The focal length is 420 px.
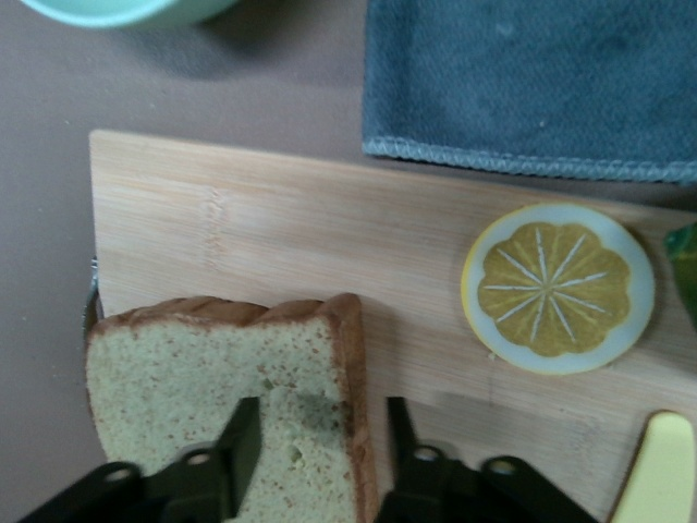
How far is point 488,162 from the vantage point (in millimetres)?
143

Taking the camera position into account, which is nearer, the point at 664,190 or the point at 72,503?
the point at 72,503

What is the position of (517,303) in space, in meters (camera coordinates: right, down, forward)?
(0.056, 0.014, 0.142)

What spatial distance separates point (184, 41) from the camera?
17.8 cm

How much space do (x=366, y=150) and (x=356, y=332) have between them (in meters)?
0.068

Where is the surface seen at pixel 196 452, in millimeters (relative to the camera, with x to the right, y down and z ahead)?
(-43, 52, 115)

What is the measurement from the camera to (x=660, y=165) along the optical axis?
12.9 centimetres

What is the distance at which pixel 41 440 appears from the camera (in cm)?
28.0

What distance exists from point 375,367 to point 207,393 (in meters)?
0.074

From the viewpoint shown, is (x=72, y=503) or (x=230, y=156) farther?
(x=230, y=156)

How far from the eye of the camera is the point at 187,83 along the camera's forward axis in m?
0.181

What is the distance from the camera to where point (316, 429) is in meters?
0.167

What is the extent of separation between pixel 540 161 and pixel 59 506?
163 millimetres

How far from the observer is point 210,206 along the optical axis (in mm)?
179

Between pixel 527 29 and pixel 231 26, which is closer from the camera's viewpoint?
pixel 527 29

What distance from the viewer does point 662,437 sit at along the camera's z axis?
0.138 metres

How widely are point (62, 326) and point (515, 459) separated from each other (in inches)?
10.02

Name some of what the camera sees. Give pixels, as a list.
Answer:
- bread [229, 410]
